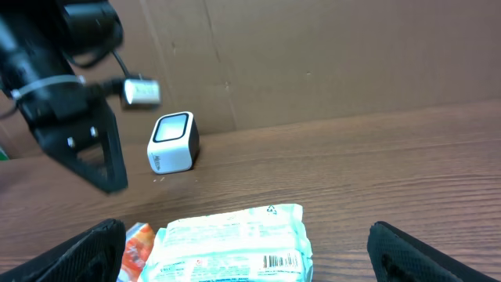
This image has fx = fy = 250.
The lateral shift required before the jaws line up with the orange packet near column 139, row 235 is 0.129 meters left.
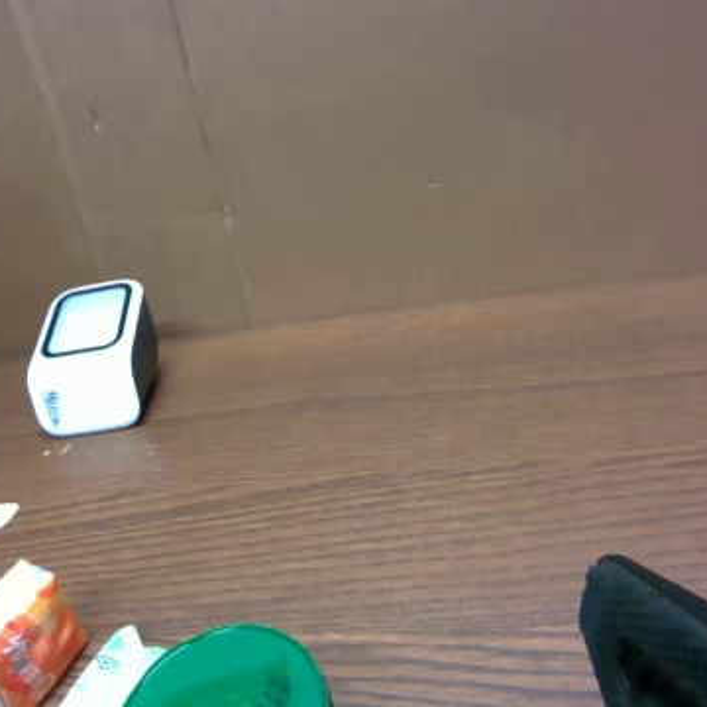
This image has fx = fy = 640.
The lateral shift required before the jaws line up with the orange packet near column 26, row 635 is 0.116 meters left.
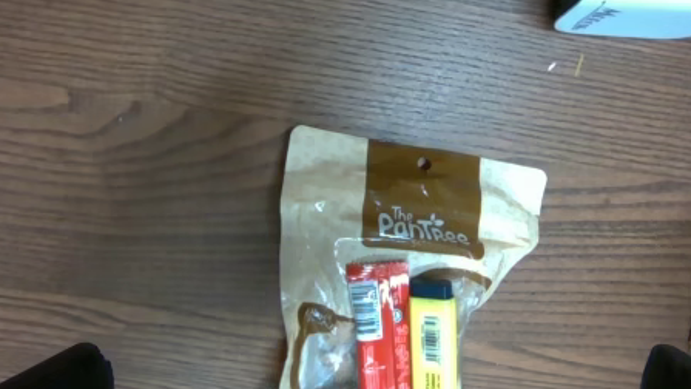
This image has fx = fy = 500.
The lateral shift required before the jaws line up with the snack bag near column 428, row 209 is 0.035 meters right.
